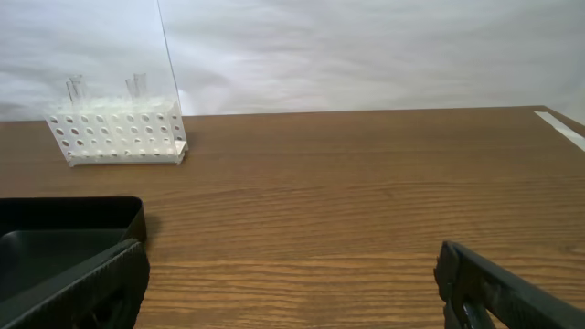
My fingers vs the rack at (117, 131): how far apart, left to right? Left 27.6 centimeters.
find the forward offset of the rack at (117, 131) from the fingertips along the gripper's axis 30.7 centimeters.
